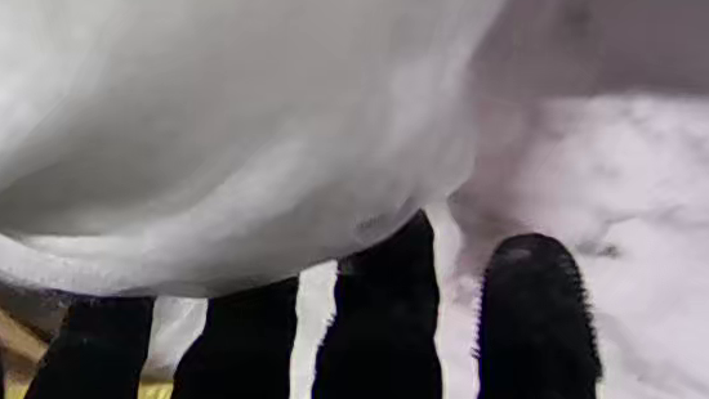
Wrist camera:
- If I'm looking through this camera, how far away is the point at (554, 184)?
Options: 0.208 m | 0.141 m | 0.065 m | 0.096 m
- 0.208 m
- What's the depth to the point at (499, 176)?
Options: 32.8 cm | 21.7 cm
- 21.7 cm
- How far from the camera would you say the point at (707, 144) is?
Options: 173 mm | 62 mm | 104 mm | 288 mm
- 173 mm
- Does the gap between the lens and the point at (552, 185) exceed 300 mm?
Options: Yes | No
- No
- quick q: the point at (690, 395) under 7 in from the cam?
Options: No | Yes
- No
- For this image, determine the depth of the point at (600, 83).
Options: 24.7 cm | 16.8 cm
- 16.8 cm
